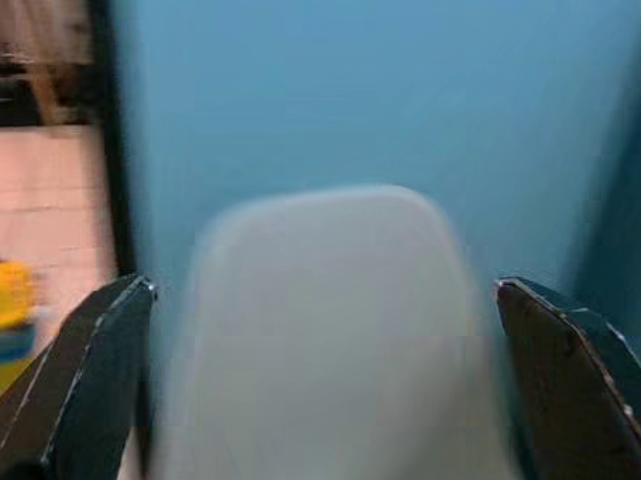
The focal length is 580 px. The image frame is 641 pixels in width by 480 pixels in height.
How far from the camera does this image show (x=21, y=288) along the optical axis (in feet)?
3.238

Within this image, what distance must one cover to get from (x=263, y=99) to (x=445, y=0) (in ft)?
0.492

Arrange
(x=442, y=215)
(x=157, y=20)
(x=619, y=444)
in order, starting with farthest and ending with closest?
(x=442, y=215) → (x=157, y=20) → (x=619, y=444)

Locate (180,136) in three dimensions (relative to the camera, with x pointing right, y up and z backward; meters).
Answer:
(-0.102, 0.075, -0.414)

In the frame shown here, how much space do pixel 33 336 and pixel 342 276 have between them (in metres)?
0.711

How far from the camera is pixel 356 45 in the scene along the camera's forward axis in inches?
16.36

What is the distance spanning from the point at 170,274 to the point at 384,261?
17.4 centimetres

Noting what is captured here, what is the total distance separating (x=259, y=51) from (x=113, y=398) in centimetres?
35.1

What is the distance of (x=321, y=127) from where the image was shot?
43.7 centimetres

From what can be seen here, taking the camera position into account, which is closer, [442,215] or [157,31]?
[157,31]

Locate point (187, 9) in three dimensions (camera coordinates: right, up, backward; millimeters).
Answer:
(-89, 154, -376)

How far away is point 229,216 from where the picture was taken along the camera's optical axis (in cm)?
44.9

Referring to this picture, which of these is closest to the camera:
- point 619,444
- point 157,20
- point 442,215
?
point 619,444

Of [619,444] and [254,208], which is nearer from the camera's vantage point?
[619,444]

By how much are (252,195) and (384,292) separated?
0.450 ft

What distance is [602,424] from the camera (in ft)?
0.254

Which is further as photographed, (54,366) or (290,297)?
(290,297)

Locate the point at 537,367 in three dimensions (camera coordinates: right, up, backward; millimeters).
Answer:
(35, -21, -97)

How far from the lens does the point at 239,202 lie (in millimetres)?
447

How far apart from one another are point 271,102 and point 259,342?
185 mm

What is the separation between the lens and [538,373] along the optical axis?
0.097 meters

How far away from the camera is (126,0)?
0.364 meters

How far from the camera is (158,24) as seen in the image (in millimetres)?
376
